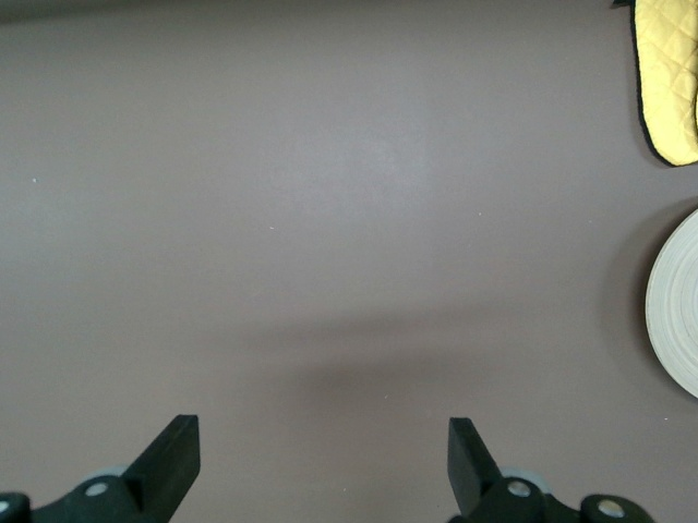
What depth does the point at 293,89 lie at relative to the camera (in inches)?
21.75

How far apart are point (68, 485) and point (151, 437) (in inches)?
5.83

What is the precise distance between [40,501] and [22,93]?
0.583 m

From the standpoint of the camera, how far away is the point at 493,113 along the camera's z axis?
54.6cm

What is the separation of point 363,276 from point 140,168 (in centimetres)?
33.6

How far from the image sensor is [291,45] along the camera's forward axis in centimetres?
54.8

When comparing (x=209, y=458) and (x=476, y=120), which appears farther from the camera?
(x=209, y=458)

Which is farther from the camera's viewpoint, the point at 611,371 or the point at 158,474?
the point at 611,371

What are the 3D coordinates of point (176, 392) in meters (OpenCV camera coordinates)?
(-0.250, 0.180, 0.596)

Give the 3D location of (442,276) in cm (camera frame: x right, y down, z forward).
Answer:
(12.0, 1.3, 56.5)

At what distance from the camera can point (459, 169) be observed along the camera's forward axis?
0.554 meters

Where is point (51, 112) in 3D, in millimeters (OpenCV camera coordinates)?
(-407, -208, 567)

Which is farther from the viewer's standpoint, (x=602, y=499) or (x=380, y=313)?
(x=380, y=313)

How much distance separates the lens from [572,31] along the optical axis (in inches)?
21.01

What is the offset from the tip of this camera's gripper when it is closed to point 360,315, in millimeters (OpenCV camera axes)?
(21, 4, 409)

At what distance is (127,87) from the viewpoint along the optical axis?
56.0 cm

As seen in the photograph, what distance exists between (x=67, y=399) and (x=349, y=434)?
1.345ft

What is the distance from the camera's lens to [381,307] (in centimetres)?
57.1

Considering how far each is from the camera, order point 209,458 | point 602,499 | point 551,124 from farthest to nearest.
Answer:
point 209,458
point 551,124
point 602,499

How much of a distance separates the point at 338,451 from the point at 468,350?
0.231 m

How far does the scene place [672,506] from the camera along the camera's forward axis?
1.923 ft

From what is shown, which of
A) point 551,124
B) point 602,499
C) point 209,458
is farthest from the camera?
point 209,458

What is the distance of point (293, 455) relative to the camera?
1.962 feet

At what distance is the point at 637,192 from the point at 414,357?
1.199 feet

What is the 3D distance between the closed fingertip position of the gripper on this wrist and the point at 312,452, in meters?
0.479

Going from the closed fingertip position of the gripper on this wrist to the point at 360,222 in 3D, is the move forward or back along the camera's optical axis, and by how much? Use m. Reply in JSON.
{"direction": "forward", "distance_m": 0.399}

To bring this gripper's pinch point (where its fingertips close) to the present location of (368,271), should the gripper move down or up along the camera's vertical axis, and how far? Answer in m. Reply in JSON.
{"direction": "up", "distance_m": 0.055}
